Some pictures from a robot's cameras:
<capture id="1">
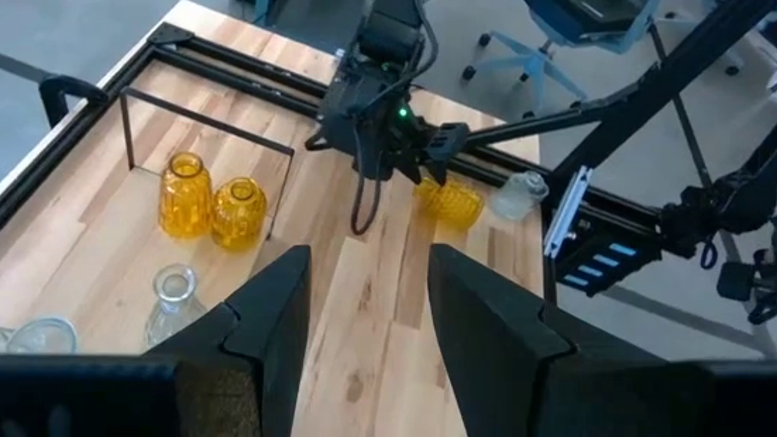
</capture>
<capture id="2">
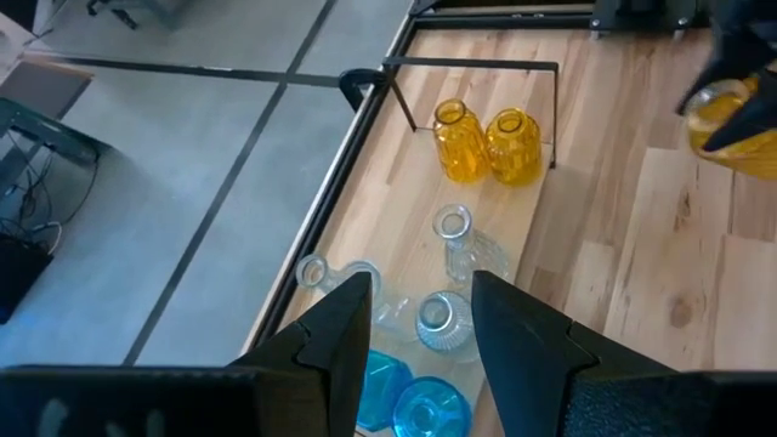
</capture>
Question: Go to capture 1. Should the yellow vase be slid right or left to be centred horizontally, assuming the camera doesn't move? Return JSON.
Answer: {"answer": "right"}

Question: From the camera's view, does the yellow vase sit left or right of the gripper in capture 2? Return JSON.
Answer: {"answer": "right"}

